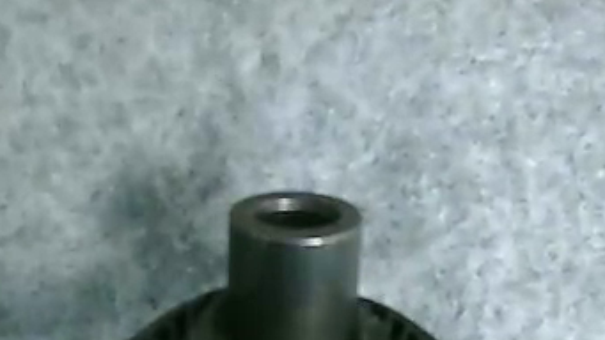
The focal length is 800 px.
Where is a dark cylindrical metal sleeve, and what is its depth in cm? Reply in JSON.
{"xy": [297, 241], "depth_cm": 10.4}
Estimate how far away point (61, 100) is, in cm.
14.8
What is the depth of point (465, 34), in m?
0.16
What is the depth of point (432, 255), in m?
0.15
